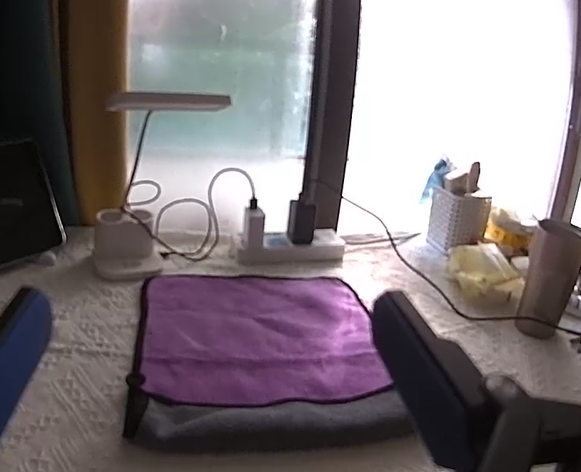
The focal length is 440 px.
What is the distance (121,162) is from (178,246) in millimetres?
168

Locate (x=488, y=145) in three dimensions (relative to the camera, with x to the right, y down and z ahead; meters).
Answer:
(0.511, -0.209, 1.017)

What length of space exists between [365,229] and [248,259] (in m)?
0.279

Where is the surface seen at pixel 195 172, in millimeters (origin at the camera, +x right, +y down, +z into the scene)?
(-189, -125, 851)

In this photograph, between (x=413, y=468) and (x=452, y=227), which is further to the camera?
(x=452, y=227)

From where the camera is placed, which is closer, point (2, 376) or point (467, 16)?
point (2, 376)

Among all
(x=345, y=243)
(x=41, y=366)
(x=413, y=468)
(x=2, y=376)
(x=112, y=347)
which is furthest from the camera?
(x=345, y=243)

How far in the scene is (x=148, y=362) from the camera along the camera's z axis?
0.431m

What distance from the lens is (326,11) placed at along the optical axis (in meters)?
0.761

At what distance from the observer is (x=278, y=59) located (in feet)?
2.642

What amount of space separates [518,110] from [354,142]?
1.644 feet

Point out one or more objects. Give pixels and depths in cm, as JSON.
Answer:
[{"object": "counter", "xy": [83, 437], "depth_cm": 32.2}]

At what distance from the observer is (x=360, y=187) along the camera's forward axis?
0.945 metres

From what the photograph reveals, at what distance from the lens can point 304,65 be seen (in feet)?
2.710

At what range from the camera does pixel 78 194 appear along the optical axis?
2.161 ft

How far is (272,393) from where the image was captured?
421mm

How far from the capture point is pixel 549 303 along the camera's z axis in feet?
1.697

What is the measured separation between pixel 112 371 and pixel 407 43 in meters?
0.821
